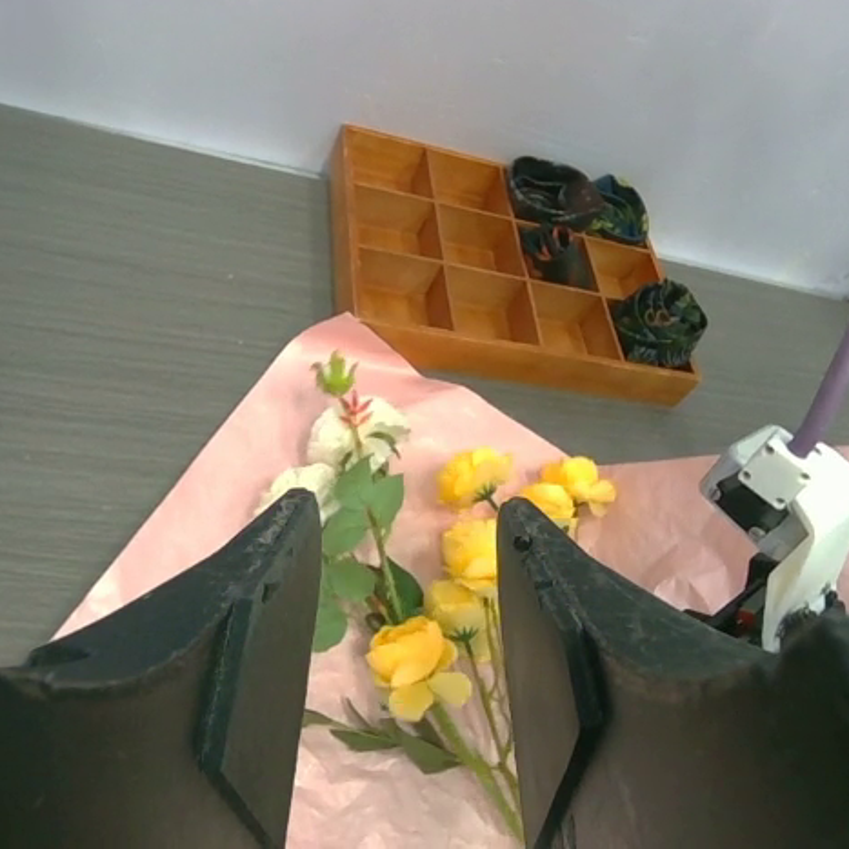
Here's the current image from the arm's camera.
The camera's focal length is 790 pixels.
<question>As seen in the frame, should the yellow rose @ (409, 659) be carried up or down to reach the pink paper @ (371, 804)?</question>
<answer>down</answer>
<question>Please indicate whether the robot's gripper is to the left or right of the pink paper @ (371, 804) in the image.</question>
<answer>right</answer>
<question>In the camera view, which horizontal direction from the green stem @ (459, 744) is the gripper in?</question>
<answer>left</answer>
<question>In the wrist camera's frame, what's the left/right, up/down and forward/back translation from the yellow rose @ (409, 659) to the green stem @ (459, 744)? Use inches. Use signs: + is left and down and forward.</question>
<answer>(-1.2, 2.4, 0.8)</answer>
